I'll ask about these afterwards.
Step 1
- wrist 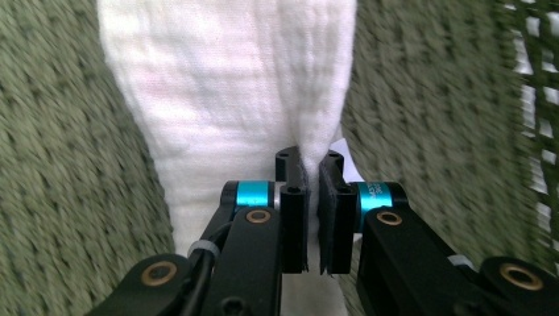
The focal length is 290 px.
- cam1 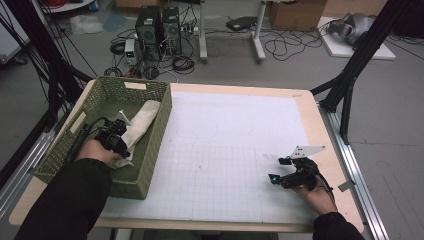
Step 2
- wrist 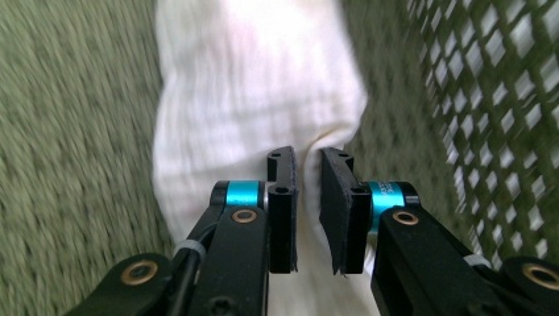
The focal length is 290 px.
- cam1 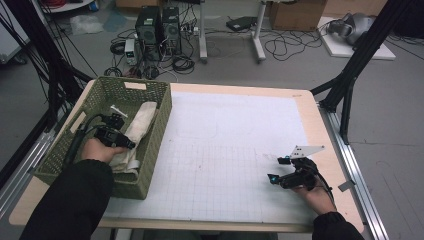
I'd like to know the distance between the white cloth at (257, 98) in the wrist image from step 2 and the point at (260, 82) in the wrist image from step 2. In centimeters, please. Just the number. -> 0.6
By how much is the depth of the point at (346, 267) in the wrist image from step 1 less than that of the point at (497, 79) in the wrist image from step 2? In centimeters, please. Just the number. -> 2.8
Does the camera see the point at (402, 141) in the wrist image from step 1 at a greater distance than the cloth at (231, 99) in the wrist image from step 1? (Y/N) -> Y
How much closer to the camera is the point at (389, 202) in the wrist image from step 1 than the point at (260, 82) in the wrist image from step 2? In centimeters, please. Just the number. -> 3.4
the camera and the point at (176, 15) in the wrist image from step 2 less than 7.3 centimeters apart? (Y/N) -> N
